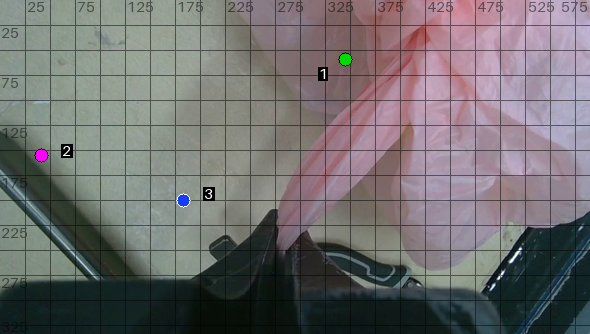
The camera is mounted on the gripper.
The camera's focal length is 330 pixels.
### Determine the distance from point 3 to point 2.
9 cm

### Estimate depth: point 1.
21 cm

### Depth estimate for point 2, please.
21 cm

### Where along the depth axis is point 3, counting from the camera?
23 cm

